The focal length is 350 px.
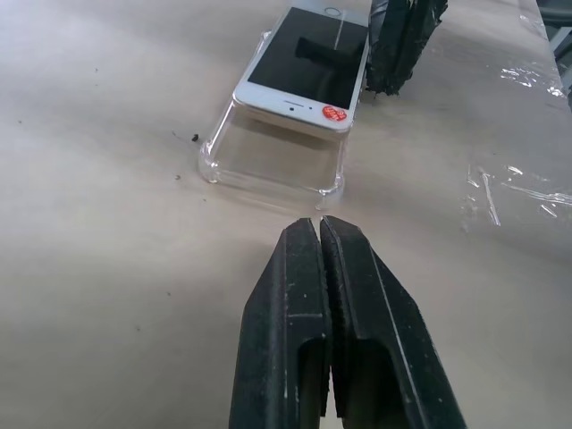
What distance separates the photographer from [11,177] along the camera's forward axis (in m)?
0.122

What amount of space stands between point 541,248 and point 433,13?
11.8 cm

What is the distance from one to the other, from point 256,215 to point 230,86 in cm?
8.2

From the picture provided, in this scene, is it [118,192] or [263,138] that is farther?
[263,138]

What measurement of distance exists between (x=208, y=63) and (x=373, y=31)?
0.286ft

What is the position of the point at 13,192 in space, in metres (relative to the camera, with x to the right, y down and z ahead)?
(-0.093, -0.008, 0.119)

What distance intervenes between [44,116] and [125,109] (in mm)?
31

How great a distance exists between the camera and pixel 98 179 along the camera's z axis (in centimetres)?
12.9

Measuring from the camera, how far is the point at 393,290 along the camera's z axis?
0.066m

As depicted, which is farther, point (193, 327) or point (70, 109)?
point (70, 109)

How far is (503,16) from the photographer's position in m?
0.313

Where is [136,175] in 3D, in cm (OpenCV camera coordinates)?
(-5.7, -1.5, 13.4)

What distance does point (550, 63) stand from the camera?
268 millimetres

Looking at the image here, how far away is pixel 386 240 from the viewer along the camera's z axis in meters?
0.135

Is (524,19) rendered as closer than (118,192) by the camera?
No

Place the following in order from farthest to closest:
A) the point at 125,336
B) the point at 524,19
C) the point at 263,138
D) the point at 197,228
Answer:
the point at 524,19 > the point at 263,138 > the point at 197,228 > the point at 125,336

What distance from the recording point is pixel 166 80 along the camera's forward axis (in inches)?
6.70

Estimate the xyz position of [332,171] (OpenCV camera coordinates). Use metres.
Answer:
(0.020, -0.019, 0.153)

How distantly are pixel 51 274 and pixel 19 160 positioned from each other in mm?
52

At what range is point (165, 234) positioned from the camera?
120 millimetres

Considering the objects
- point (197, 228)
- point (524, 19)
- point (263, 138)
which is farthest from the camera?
point (524, 19)

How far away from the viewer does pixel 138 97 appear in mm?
160

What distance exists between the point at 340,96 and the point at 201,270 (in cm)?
10.3
